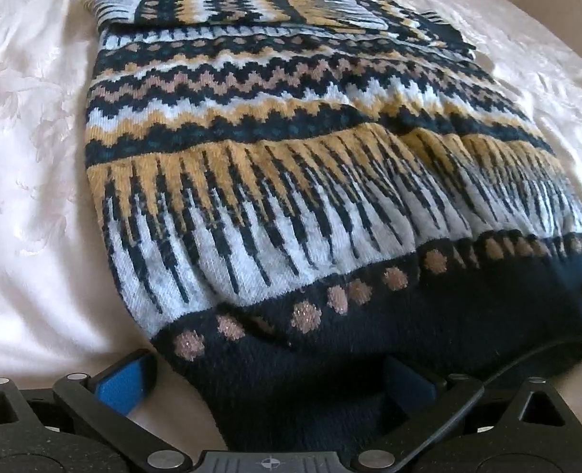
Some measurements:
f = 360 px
In this picture, how far from the camera is the navy hem at pixel x=322, y=384? Answer in a sentence.
=> In camera coordinates, the navy hem at pixel x=322, y=384 has a depth of 11.7 cm.
For this image, determine the depth of the point at x=284, y=227. Answer in a sentence.
=> The distance from the camera to the point at x=284, y=227 comes out to 14.6 cm.
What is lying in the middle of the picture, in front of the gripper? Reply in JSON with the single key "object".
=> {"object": "patterned knit garment"}
Distance from camera: which is greater, the point at x=549, y=137 or the point at x=524, y=371? Answer in a sentence.
=> For the point at x=549, y=137 versus the point at x=524, y=371, the deeper object is the point at x=549, y=137.
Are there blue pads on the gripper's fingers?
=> Yes, both of the gripper's fingers have blue pads.
what is distance of the point at x=49, y=107 to the camera
Answer in a sentence.
=> Seen from the camera, the point at x=49, y=107 lies at a depth of 17.3 cm.
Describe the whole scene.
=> A knitted garment with zigzags, streaks and dots in mustard, pale grey, brown and black is laid out on a wrinkled, pale cloth. Its nearest part is a plain dark band. The dark fingers of a gripper reach in from the bottom of the view.
